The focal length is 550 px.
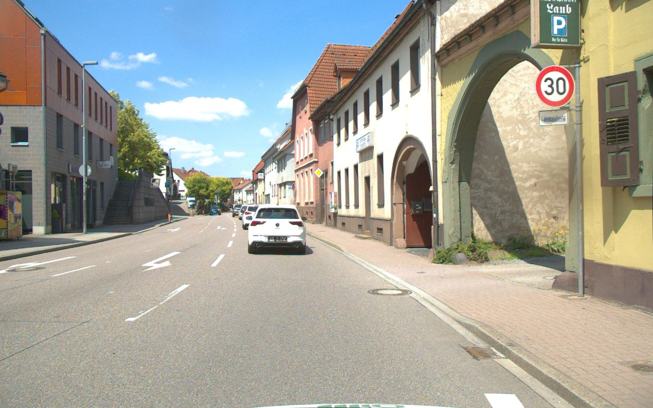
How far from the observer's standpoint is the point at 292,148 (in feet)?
166

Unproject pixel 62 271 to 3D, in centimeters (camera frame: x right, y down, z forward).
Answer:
(-625, 157, 1275)

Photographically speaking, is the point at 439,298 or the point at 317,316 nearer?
the point at 317,316

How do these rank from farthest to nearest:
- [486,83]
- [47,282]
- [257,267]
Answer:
[257,267]
[486,83]
[47,282]

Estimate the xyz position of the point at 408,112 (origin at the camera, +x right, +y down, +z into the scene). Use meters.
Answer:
(2.23, -2.46, 16.00)

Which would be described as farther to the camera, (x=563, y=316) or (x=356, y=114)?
(x=356, y=114)

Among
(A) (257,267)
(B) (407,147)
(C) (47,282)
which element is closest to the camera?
(C) (47,282)

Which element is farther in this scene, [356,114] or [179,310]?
[356,114]

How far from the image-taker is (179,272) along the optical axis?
11853 millimetres

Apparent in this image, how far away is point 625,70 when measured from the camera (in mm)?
7316

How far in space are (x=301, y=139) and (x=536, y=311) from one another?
36299 millimetres

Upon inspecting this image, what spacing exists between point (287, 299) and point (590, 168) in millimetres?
5003

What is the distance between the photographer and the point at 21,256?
56.1ft

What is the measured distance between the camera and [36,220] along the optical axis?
26.7m

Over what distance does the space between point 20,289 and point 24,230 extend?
1550 cm

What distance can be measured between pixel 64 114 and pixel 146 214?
58.3 feet

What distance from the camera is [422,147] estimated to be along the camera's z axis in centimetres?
1495

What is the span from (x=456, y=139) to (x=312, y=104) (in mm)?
25674

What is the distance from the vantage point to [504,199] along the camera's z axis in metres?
13.7

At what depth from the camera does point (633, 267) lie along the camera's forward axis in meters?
7.12

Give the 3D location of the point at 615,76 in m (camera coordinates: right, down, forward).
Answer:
(3.69, -1.54, 7.14)

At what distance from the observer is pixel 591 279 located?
26.7ft

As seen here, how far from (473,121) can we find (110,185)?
3552cm
